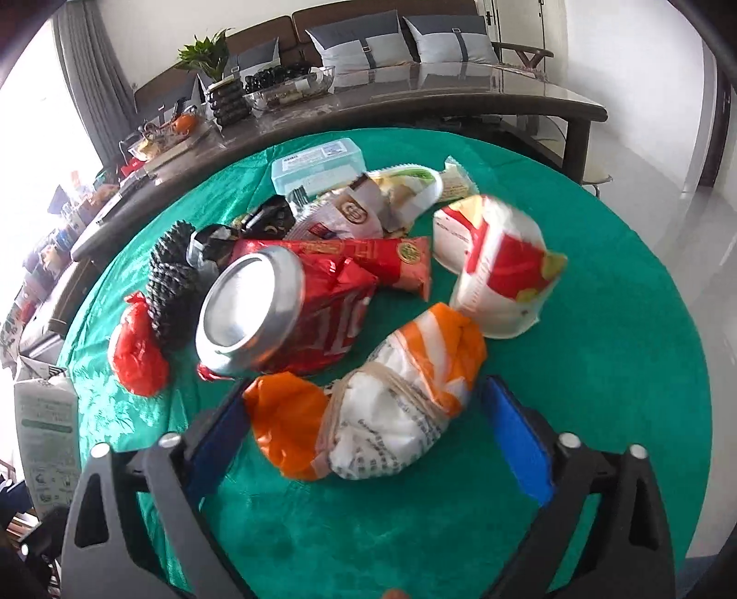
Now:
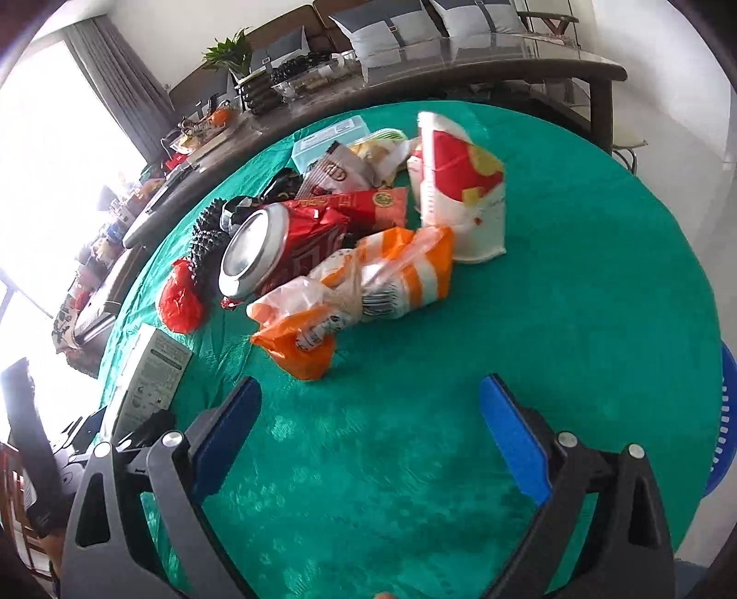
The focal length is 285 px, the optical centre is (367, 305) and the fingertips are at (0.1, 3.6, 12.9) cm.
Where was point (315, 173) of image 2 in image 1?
[322, 208]
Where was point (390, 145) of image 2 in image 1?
[417, 186]
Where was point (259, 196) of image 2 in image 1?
[238, 226]
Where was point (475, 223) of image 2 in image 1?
[521, 314]
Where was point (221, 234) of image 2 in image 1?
[188, 270]
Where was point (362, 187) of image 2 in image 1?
[379, 233]
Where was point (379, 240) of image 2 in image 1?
[434, 326]
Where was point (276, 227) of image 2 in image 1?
[287, 285]
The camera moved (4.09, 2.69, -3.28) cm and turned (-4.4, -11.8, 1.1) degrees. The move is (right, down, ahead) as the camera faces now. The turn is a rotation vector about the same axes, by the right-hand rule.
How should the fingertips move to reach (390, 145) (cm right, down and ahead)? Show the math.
In image 1: (417, 186)
Lens distortion: large, but it mostly cancels out here
Corrected for the turn = (417, 186) rotated by (4.4, 11.8, -1.1) degrees = (481, 149)
Disparity in x = 481 − 390 = 91 px
Pixels from centre = 481 − 367 = 114 px
Depth = (focal length × move right − pixels from centre × move ahead) ÷ disparity = (285 × 4.09 − 114 × (-3.28)) ÷ 91 = (1165.65 − (-373.92)) ÷ 91 = 1539.57 ÷ 91 = 16.9 cm
Right of the camera ≈ 1.5 cm
Down from the camera ≈ -10.7 cm
Offset = (right, down, depth) − fingertips = (1.5, -10.7, 16.9) − (0.1, 3.6, 12.9) = (1.4, -14.3, 4.0) cm
Would the fingertips close on that exact spot? no
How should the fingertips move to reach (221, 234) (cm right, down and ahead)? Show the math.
In image 1: (188, 270)
Lens distortion: large, but it mostly cancels out here
Corrected for the turn = (188, 270) rotated by (4.4, 11.8, -1.1) degrees = (259, 255)
Disparity in x = 259 − 221 = 38 px
Pixels from centre = 259 − 367 = -108 px
Depth = (focal length × move right − pixels from centre × move ahead) ÷ disparity = (285 × 4.09 − (-108) × (-3.28)) ÷ 38 = (1165.65 − 354.24) ÷ 38 = 811.41 ÷ 38 = 21.4 cm
Right of the camera ≈ -12.4 cm
Down from the camera ≈ -6.1 cm
Offset = (right, down, depth) − fingertips = (-12.4, -6.1, 21.4) − (0.1, 3.6, 12.9) = (-12.5, -9.7, 8.5) cm
Would the fingertips close on that exact spot? no
